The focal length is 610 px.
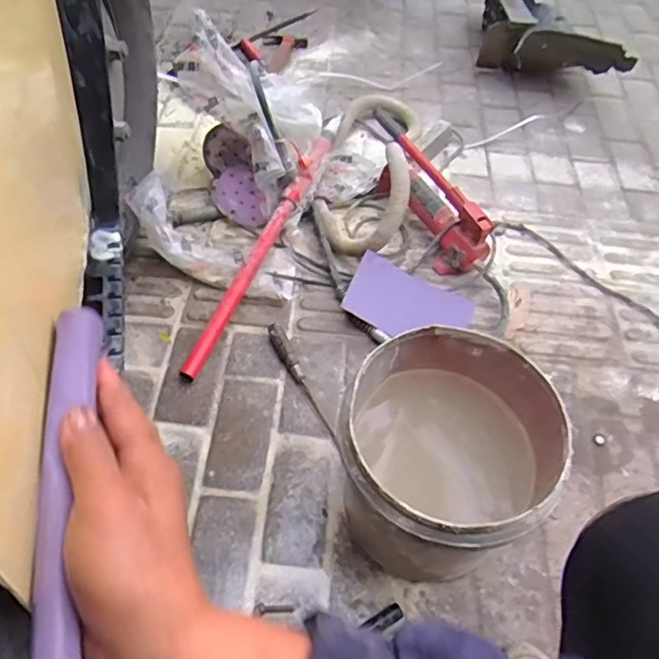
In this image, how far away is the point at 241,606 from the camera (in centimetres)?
81.3

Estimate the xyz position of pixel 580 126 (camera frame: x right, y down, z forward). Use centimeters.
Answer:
(66.2, -53.7, 159.6)

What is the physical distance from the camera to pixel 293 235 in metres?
1.219

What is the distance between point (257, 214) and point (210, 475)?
0.539m

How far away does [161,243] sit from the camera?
42.80 inches

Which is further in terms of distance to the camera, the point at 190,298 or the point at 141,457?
the point at 190,298

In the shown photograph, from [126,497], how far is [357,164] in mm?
1108

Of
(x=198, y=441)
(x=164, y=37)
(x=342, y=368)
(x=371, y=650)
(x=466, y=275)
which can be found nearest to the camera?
(x=371, y=650)

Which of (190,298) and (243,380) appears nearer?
(243,380)

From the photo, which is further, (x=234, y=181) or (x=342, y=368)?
(x=234, y=181)

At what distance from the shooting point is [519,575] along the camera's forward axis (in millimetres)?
849

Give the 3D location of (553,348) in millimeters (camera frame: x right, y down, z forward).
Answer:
(400, 33, 1093)

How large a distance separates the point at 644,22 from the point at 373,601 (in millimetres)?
2245

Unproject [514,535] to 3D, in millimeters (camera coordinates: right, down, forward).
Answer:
(198, 220, 662)

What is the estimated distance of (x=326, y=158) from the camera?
4.227ft

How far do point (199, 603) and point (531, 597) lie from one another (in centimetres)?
65.9

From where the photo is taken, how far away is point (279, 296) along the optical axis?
3.627ft

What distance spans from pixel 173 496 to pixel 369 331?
76.4cm

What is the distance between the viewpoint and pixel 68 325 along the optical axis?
1.269 ft

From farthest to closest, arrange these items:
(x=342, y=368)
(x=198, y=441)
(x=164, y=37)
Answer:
1. (x=164, y=37)
2. (x=342, y=368)
3. (x=198, y=441)

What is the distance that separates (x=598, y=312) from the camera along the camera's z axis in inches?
45.22

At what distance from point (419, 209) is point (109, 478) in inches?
39.45

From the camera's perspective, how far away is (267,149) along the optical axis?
118.0 cm
